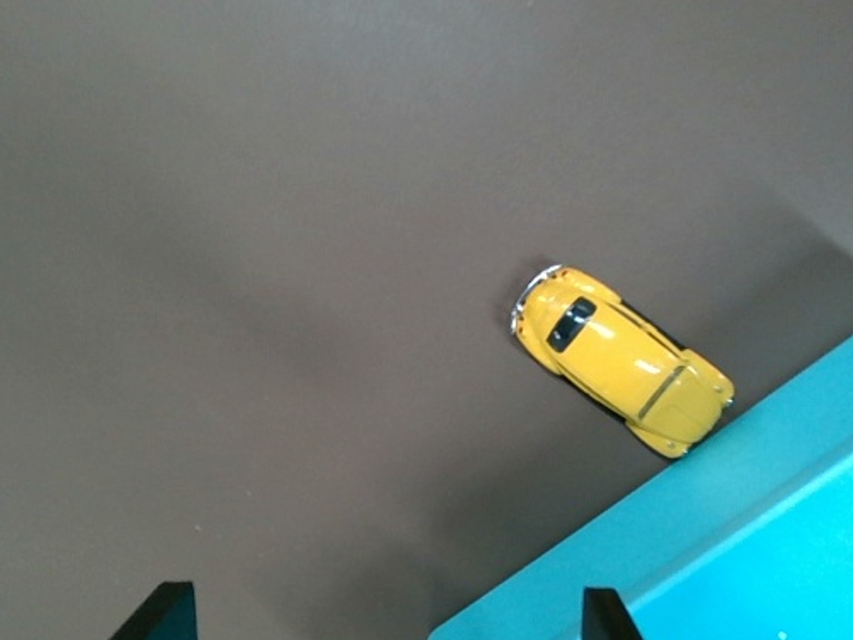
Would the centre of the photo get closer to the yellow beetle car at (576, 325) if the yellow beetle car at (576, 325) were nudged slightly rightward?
no
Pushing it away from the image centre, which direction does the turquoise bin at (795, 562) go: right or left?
right
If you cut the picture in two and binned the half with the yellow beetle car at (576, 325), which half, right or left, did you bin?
right
